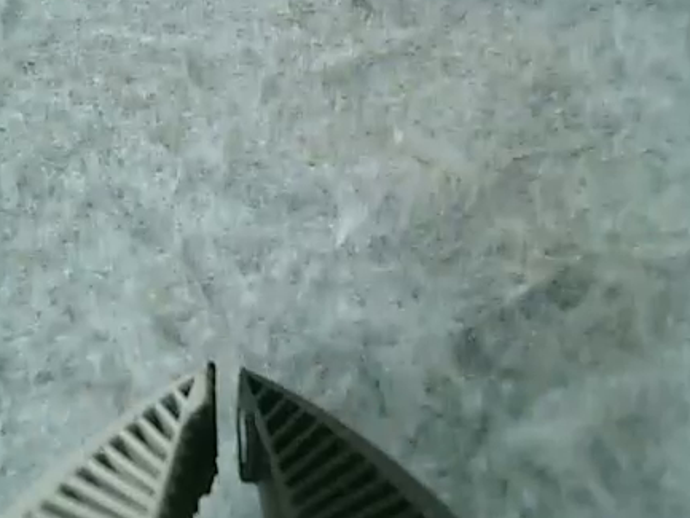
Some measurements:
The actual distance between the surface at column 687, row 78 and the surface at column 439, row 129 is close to 6 cm.
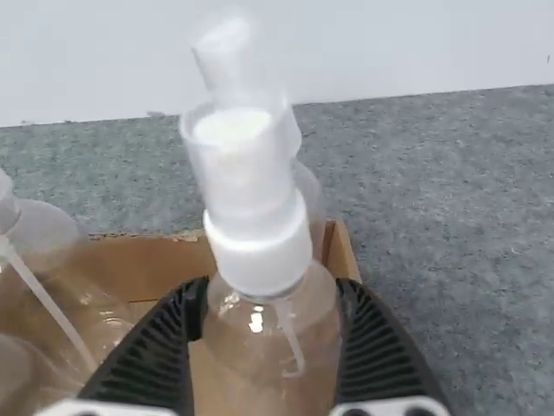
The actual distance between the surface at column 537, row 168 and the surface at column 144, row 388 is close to 39 cm.
